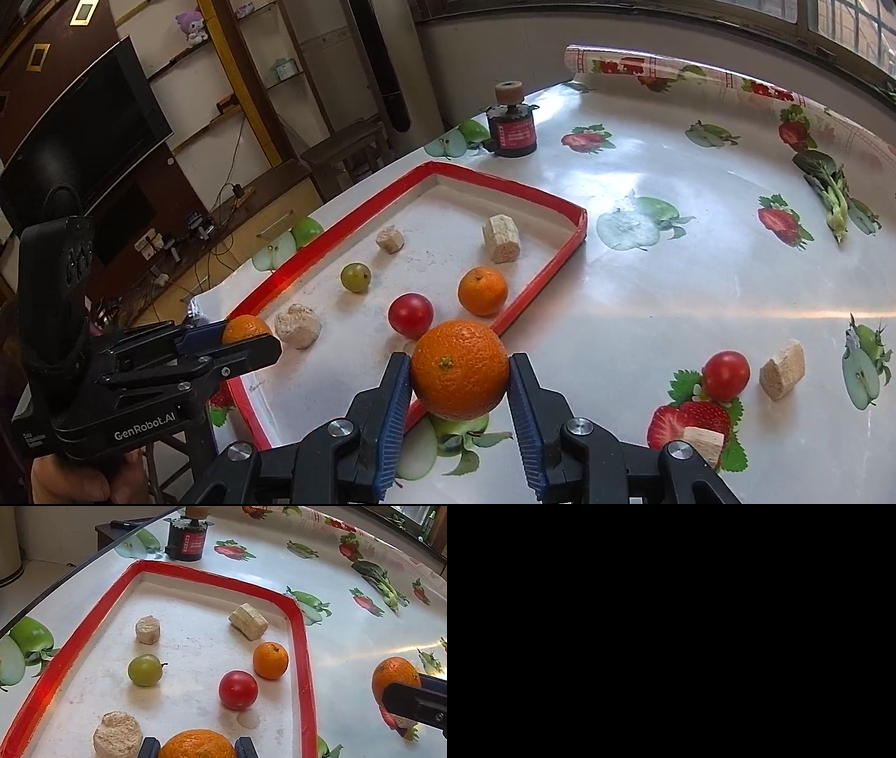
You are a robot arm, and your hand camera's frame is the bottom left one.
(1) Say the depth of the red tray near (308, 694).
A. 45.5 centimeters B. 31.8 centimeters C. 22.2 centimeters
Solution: C.
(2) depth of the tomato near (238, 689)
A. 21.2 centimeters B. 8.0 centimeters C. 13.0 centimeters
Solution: A.
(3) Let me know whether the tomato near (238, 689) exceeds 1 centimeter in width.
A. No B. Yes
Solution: B.
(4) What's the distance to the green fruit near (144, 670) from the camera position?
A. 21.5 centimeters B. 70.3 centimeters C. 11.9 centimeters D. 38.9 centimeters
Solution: A.
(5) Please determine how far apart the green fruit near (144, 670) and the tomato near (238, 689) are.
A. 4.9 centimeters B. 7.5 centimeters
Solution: B.
